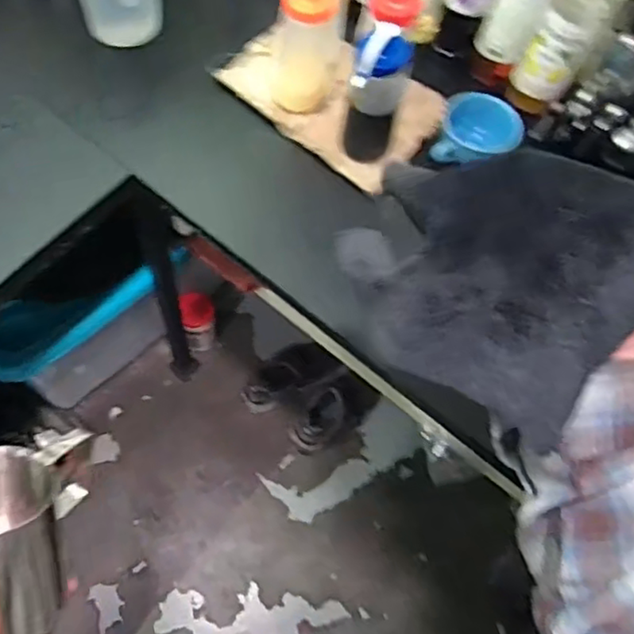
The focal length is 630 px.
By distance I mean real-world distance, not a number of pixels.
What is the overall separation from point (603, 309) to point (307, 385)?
1.225 meters

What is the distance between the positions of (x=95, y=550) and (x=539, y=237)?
1.418 m

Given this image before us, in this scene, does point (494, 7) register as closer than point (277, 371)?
Yes

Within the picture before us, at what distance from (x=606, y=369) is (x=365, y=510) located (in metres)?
1.281

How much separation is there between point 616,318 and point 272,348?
4.440 feet

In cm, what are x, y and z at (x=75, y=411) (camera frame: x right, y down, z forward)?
(-63.7, 24.0, 159.1)

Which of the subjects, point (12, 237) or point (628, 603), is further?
point (12, 237)

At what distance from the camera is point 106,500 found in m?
1.547

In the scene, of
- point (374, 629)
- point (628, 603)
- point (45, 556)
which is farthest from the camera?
point (374, 629)

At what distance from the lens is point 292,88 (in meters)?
0.867

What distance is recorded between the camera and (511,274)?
41.1 cm

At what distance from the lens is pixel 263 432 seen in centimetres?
163.2

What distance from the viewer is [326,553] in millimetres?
1554

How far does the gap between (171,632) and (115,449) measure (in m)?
0.433

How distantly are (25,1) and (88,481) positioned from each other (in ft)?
3.614

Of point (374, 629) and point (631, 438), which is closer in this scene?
point (631, 438)

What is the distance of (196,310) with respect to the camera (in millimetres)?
1515

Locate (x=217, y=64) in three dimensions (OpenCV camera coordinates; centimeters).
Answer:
(-15.4, -38.1, 90.1)

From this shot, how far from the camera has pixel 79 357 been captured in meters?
1.597

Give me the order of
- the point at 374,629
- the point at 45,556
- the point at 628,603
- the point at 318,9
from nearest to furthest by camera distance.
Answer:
the point at 45,556, the point at 628,603, the point at 318,9, the point at 374,629

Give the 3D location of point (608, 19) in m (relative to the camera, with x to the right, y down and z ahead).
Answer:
(0.338, -0.358, 0.773)

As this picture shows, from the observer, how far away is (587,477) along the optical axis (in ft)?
1.391

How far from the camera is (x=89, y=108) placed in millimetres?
855
